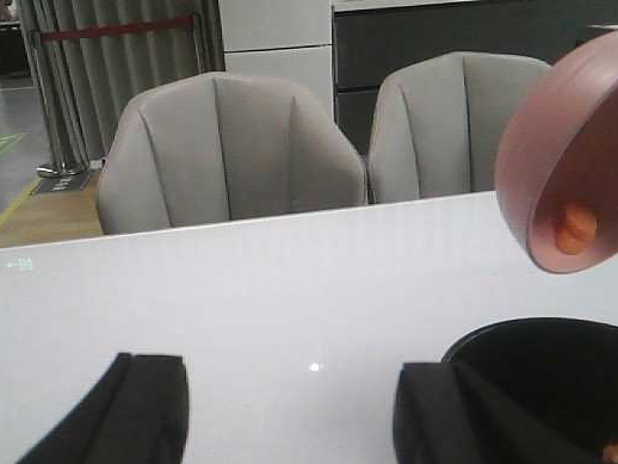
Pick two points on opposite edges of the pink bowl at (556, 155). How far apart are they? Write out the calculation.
Physical size ≈ 12.6 cm
Edges: (583, 44), (583, 267)
Size in the image = 267 - 44 = 223 px
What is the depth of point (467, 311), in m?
0.603
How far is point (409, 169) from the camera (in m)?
1.141
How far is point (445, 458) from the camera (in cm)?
8.7
